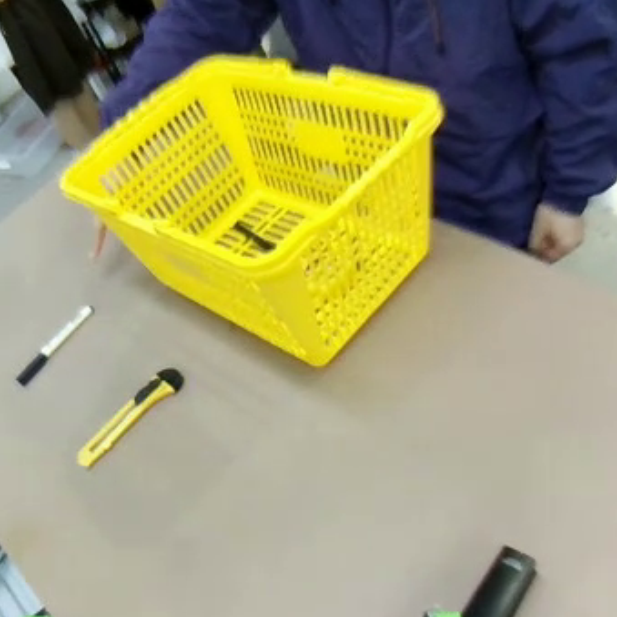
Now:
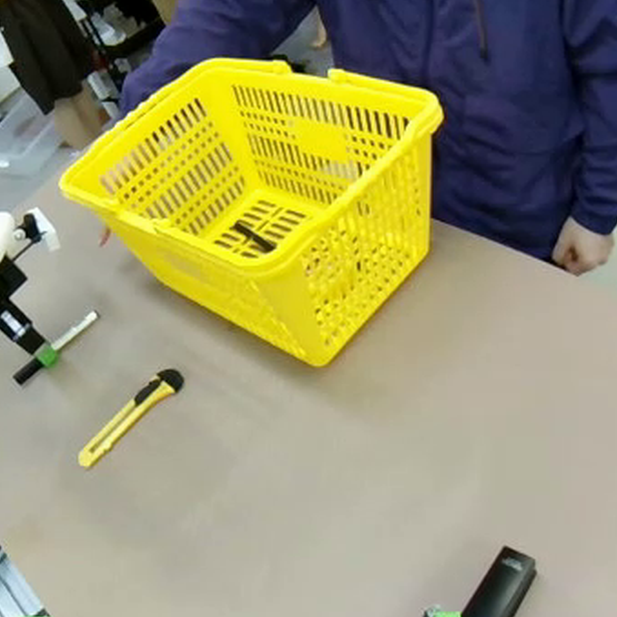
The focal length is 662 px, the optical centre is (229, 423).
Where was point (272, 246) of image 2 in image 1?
[271, 247]
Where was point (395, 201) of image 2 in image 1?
[395, 202]
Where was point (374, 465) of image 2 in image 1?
[373, 465]
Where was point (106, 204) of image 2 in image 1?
[106, 205]
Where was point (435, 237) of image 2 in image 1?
[435, 237]
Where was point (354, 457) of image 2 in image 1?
[353, 457]
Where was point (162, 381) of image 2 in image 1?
[162, 380]
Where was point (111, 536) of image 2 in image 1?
[111, 535]
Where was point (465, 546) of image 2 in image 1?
[464, 546]
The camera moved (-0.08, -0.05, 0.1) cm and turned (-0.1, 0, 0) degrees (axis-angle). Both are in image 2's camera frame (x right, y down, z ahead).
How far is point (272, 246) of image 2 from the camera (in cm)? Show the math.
Same point in image 1: (271, 247)
Lens distortion: small
With the camera's turn undone = (271, 247) rotated by (0.1, 0, 0) degrees = (271, 246)
Disparity in x = 271 - 272 = -1 px, too small to triangulate
Depth: about 77.4 cm
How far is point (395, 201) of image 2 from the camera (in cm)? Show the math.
Same point in image 1: (395, 202)
Lens distortion: too large to triangulate
Depth: about 56.9 cm
